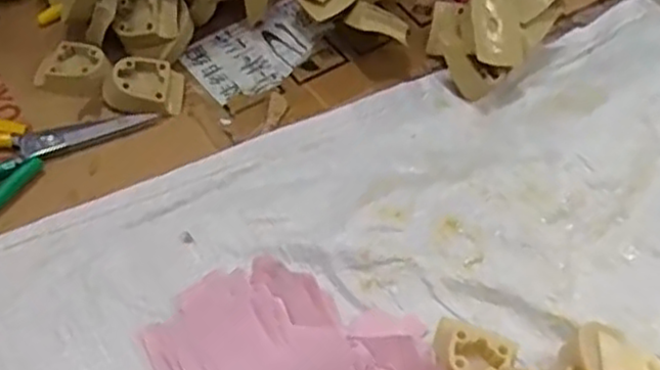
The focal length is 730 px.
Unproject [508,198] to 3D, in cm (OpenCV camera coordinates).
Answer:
(10.9, 1.0, 47.6)

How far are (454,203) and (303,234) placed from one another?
9.6 cm

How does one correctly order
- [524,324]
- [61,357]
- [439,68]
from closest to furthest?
[61,357], [524,324], [439,68]

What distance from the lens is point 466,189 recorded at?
1.568ft

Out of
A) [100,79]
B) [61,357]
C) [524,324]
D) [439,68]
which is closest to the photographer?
[61,357]

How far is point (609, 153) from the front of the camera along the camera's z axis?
0.52 meters

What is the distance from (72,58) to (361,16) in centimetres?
21.4

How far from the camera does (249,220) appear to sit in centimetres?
46.6

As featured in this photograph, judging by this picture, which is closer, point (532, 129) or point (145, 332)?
point (145, 332)

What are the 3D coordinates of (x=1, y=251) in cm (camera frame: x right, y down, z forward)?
(-20.3, 4.1, 42.7)

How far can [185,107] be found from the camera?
521mm

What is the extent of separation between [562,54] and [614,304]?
21.1 centimetres

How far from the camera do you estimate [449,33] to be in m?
0.55

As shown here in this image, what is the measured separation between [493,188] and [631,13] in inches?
9.65

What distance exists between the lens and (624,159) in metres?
0.52

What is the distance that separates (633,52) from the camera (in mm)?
587

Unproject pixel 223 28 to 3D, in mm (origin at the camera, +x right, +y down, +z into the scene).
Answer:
(-84, -121, 573)

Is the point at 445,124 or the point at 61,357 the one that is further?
the point at 445,124

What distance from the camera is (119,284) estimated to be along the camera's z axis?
426 mm

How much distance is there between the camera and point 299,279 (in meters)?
0.40

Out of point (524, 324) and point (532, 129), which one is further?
point (532, 129)

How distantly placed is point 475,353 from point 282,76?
0.26 metres
